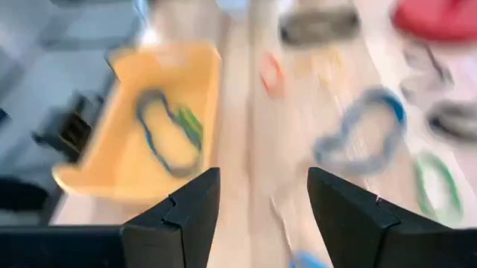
The arm's lateral step to align the jaws with the orange-yellow bin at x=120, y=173 is 15.9 centimetres left.
The forward offset of the orange-yellow bin from the gripper's fingertips along the approach axis is 16.6 centimetres.
